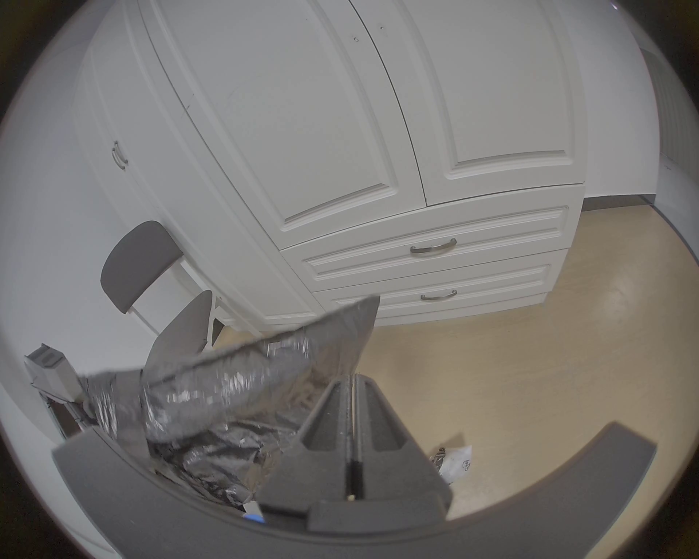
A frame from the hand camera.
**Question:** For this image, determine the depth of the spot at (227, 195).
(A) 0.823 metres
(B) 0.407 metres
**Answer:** B

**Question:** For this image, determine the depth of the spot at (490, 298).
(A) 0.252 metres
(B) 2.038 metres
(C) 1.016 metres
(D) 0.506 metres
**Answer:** D

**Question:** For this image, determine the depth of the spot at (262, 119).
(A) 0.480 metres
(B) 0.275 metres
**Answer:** B

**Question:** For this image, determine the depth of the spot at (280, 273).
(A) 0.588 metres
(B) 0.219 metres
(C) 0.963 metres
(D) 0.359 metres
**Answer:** A

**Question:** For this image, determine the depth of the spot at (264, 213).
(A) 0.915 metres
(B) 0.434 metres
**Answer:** B

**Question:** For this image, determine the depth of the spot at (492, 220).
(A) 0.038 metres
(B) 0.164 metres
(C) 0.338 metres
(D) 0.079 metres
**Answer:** C

